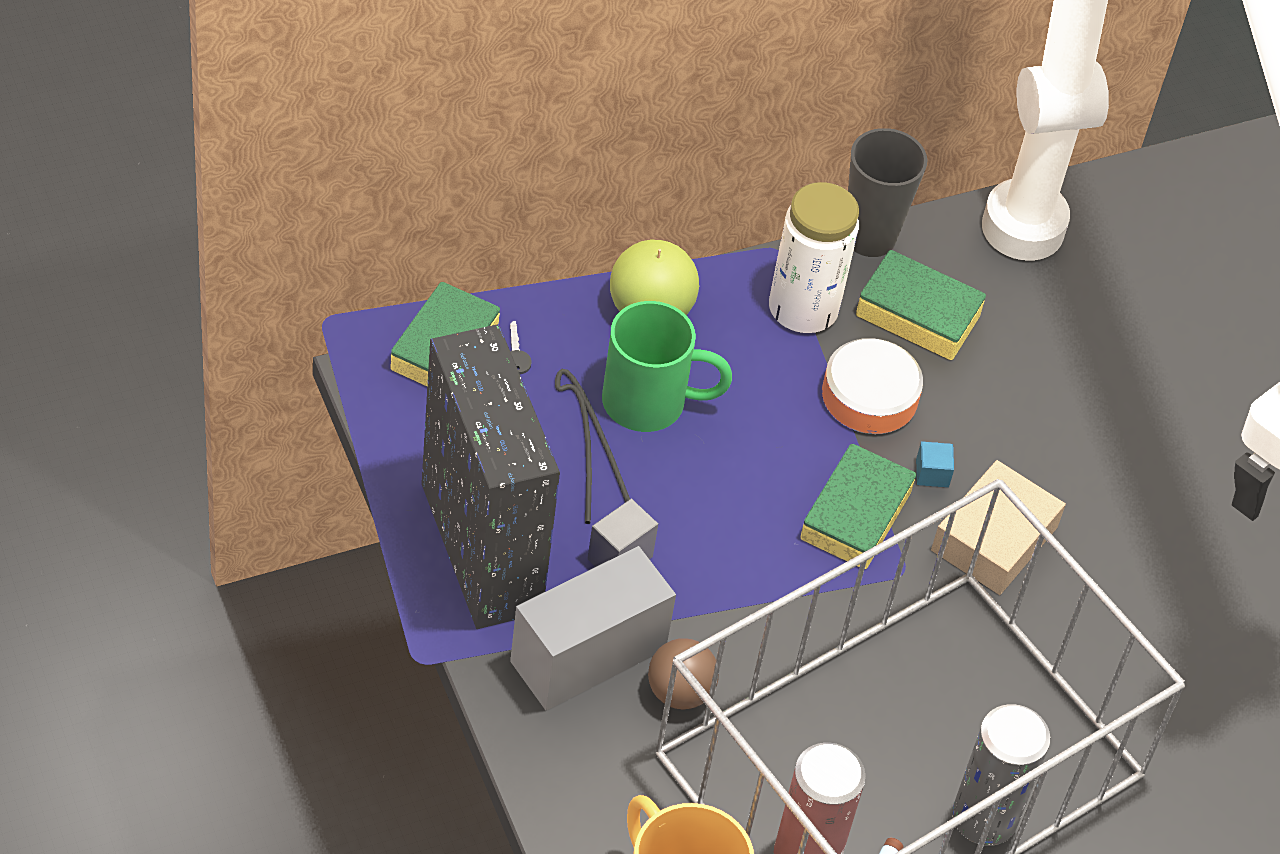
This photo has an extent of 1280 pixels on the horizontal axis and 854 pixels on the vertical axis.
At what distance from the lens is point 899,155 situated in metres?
2.671

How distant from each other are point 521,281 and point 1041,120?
0.736 m

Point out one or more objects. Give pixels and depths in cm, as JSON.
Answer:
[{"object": "box", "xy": [1002, 531], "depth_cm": 249.0}]

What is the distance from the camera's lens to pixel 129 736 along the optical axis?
3.231 meters

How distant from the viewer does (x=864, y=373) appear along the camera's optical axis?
2.580 metres

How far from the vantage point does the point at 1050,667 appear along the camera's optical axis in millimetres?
2448

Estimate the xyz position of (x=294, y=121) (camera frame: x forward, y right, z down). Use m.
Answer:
(2.795, -0.325, -0.287)

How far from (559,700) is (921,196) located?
108.8cm

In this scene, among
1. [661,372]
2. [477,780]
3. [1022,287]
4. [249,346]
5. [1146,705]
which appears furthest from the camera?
[477,780]

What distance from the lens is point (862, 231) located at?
2680mm

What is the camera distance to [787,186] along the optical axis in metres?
3.179

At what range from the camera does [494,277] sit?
3105mm

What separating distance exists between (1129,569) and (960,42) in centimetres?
77.9

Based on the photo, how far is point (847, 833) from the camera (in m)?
2.267

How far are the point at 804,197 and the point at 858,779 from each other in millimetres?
570

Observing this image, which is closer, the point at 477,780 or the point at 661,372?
the point at 661,372

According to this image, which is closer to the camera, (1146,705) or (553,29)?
(1146,705)

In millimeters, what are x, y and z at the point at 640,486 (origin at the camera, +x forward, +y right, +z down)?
(2528, 0, 51)
